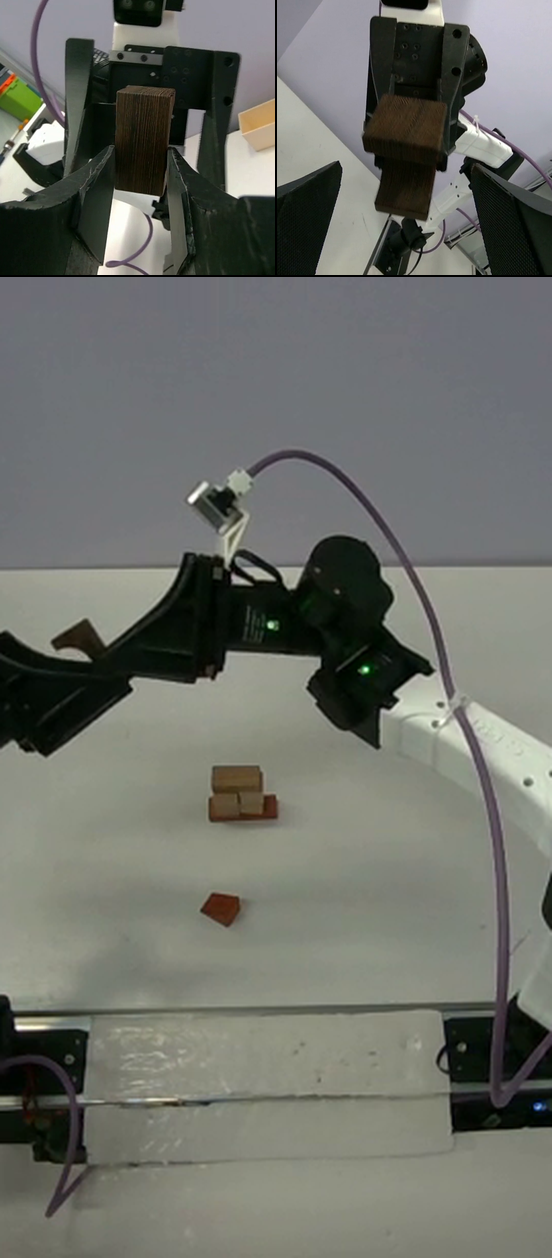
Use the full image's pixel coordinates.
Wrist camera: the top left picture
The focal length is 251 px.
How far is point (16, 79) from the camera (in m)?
2.608
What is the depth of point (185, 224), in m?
0.064
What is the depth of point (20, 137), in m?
2.508
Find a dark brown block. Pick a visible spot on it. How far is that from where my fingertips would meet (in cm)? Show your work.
Where the fingertips would meet: pixel (141, 152), depth ≈ 14.9 cm
Dark brown block: pixel (142, 138), depth ≈ 14.0 cm
Ahead = object depth - fingertip depth = 14.0 - 14.9 = -0.9 cm
Right of the fingertips ≈ 0.1 cm
Down from the fingertips ≈ -0.9 cm
Straight-line distance = sqrt(ahead^2 + right^2 + down^2) = sqrt((-0.9)^2 + 0.1^2 + (-0.9)^2) = 1.3 cm
